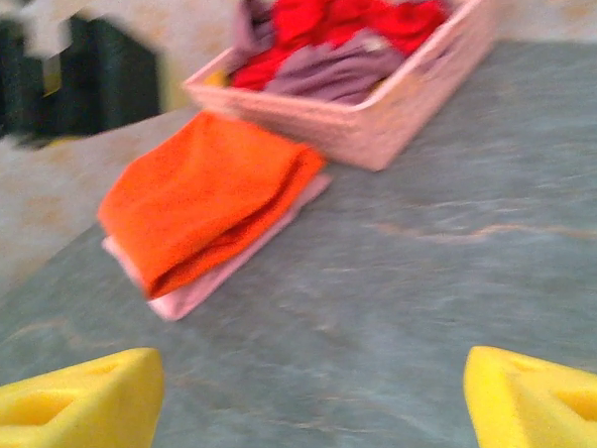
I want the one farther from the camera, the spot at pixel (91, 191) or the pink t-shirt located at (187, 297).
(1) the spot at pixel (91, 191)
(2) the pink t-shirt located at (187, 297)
(1) the spot at pixel (91, 191)
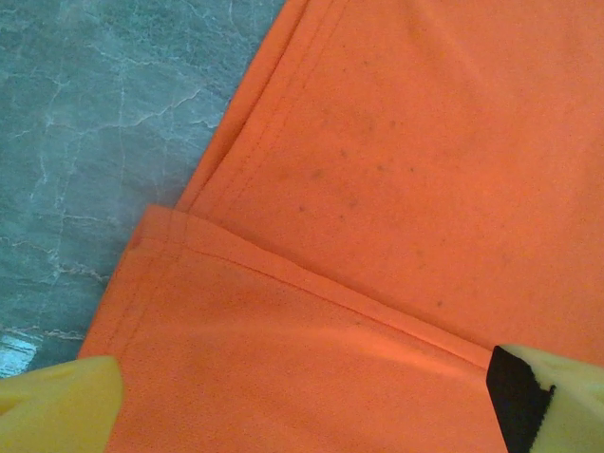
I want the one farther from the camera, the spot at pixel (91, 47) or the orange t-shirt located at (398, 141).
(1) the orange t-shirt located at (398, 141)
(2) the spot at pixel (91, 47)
(1) the orange t-shirt located at (398, 141)
